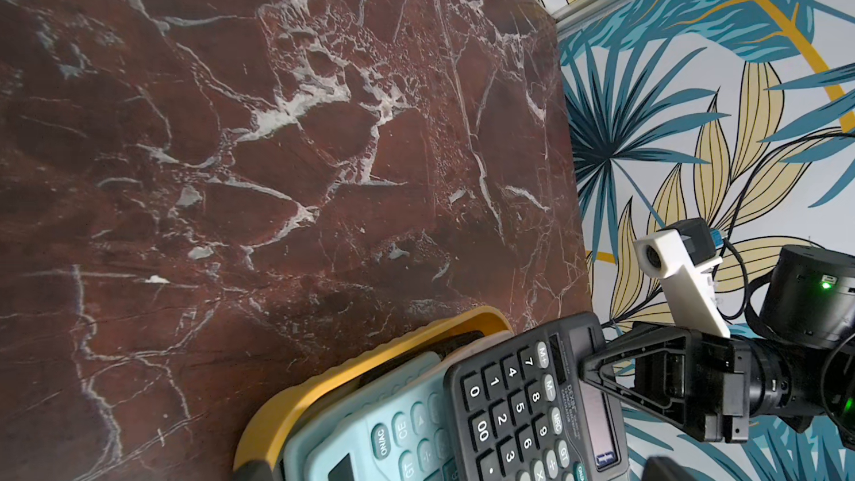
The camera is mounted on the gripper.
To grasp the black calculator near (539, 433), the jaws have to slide right.
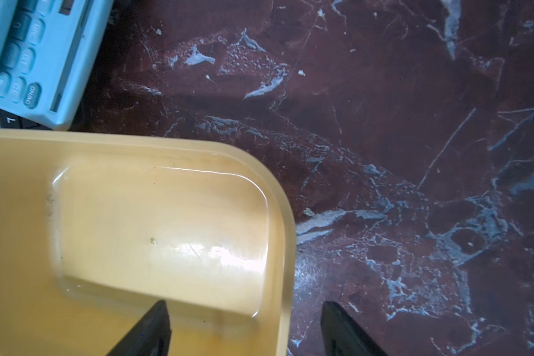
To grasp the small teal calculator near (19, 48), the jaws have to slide left.
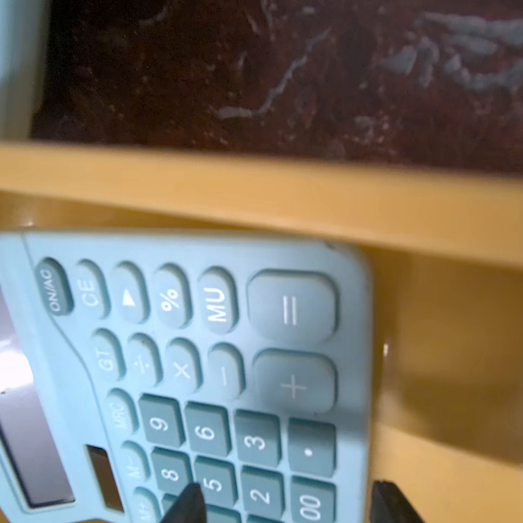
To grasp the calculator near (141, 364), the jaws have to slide left.
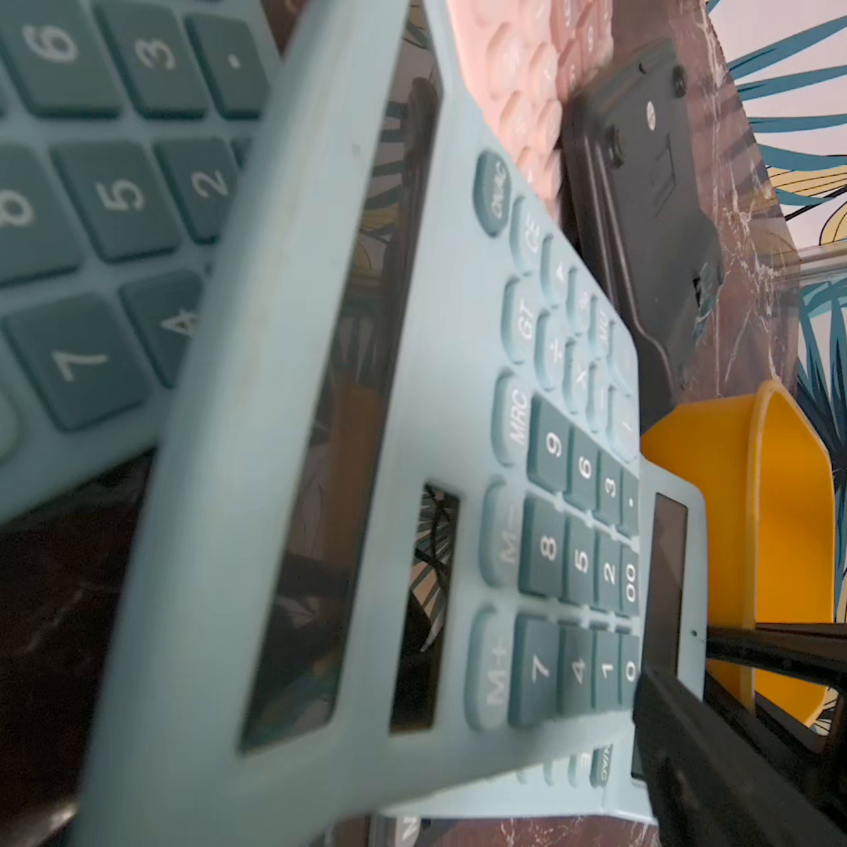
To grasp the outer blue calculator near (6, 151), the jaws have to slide left.
